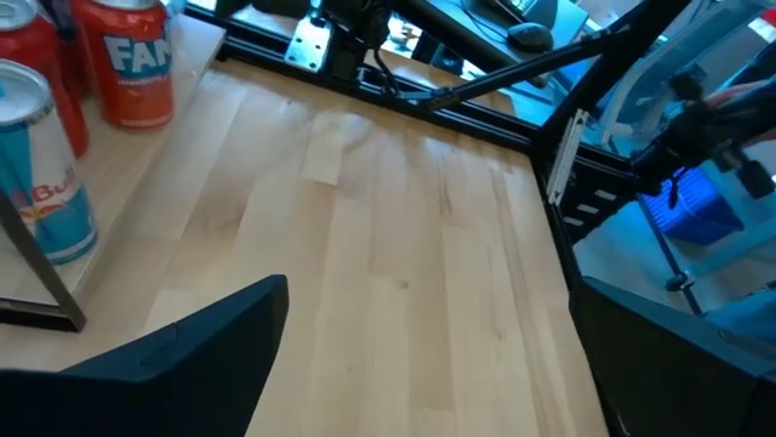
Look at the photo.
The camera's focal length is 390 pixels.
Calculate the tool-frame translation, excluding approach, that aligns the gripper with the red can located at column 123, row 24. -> 8.3 inches to the left, 3.7 inches up
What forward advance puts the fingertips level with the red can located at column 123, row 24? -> 8.9 inches
